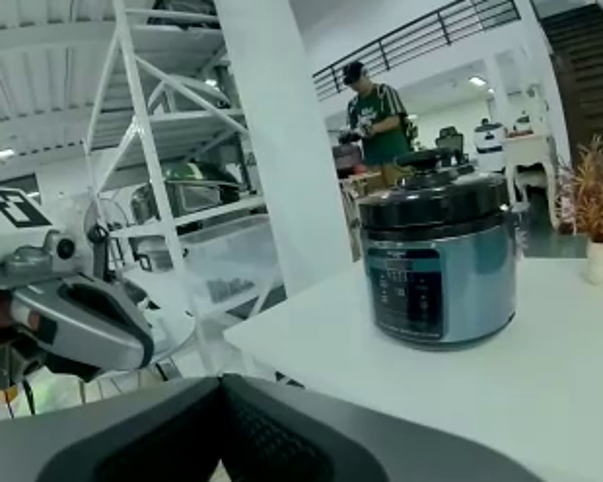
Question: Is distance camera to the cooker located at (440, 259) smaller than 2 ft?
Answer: yes

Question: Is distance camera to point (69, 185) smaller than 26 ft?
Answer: yes

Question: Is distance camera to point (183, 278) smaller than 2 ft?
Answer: no

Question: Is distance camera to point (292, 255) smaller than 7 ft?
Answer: yes

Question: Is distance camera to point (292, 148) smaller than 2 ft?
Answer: no

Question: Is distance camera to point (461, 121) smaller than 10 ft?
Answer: no

